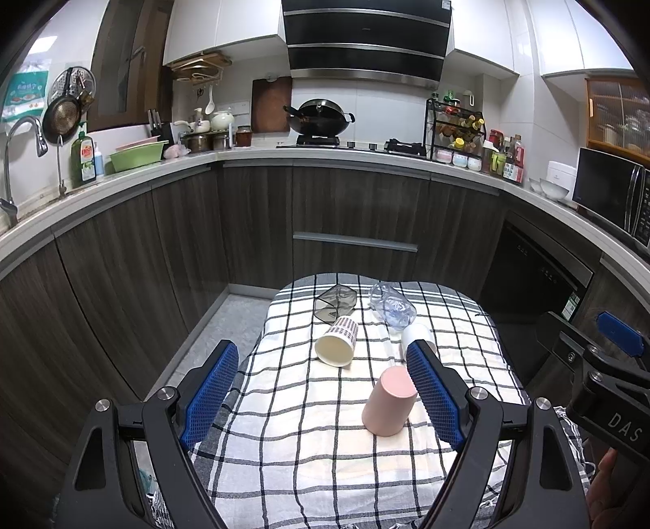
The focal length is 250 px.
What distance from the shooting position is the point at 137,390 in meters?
0.641

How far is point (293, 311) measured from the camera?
23.33 inches

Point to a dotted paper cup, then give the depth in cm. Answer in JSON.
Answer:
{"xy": [336, 340], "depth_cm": 43.3}

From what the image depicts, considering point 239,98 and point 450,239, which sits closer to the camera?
point 450,239

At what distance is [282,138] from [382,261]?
3.392 ft

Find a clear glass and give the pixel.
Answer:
[392,305]

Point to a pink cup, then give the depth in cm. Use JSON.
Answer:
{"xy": [389, 401], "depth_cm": 29.2}

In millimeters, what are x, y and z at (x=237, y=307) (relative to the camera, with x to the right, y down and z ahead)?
(-485, 178, 1354)

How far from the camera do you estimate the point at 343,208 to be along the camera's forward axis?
1.074 m

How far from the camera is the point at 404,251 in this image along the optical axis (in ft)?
3.708

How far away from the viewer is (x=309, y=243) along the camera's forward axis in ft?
3.892

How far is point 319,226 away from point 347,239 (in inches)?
5.58

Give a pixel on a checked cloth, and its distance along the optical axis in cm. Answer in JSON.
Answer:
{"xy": [292, 431], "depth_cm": 33.1}

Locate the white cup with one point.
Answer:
[419, 336]

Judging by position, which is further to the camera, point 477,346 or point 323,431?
point 477,346

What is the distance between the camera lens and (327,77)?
3.827ft

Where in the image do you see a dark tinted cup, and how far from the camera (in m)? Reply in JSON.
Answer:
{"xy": [334, 302], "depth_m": 0.595}

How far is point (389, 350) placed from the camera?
49.1 centimetres

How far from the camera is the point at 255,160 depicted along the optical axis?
3.316 feet

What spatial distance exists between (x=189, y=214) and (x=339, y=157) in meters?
0.671

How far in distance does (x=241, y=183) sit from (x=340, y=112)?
1.936ft

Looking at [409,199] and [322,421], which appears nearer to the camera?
[322,421]

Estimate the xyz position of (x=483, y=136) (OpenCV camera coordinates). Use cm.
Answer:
(93.9, -81.4, 106.1)
